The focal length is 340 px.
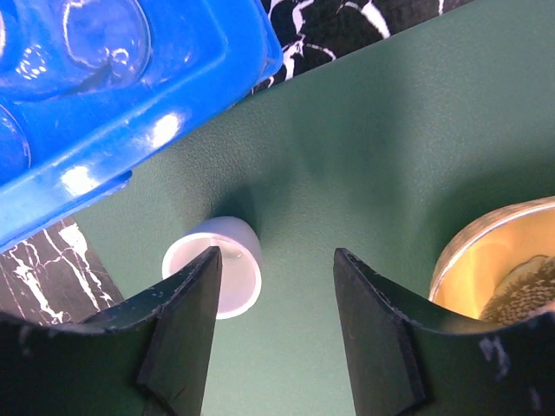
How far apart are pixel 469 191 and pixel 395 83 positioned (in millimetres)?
63

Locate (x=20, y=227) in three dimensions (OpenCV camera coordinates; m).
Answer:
(-0.076, 0.005, 0.097)

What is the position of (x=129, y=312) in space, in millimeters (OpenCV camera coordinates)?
(-36, 24, 80)

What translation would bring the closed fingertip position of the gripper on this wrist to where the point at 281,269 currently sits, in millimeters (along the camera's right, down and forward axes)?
(2, 13, 40)

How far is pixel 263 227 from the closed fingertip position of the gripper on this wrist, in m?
0.034

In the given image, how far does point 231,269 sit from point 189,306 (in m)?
0.078

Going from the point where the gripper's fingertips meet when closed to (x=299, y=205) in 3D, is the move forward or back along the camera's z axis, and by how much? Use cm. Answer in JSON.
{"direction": "forward", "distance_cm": 2.5}

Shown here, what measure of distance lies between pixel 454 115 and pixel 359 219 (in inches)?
2.53

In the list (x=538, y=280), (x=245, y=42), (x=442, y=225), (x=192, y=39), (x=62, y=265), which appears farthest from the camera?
(x=62, y=265)

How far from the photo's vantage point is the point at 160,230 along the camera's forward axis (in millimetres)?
188

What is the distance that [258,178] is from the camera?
17.1cm

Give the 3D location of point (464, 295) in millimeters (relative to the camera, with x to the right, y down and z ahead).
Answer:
(97, 44, 178)

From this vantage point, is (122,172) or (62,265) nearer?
(122,172)

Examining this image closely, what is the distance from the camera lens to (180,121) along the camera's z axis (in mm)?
85

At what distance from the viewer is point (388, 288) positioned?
9.8 cm

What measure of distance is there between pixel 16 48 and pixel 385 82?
16.7cm

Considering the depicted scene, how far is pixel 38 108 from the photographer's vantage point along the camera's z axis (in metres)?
0.165

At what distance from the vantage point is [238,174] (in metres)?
0.171

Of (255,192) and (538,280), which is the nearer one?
(538,280)

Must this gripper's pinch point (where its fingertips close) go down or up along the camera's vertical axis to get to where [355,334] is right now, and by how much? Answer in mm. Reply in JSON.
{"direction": "down", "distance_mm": 20}

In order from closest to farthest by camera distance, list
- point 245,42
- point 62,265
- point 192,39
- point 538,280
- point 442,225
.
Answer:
point 245,42
point 538,280
point 192,39
point 442,225
point 62,265

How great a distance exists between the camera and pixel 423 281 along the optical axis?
0.599 ft

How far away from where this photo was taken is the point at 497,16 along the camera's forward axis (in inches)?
5.31

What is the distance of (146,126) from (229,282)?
0.100 meters

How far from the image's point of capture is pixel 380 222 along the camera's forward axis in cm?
17.3

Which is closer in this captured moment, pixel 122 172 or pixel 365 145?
pixel 122 172

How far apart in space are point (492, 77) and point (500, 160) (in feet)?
0.123
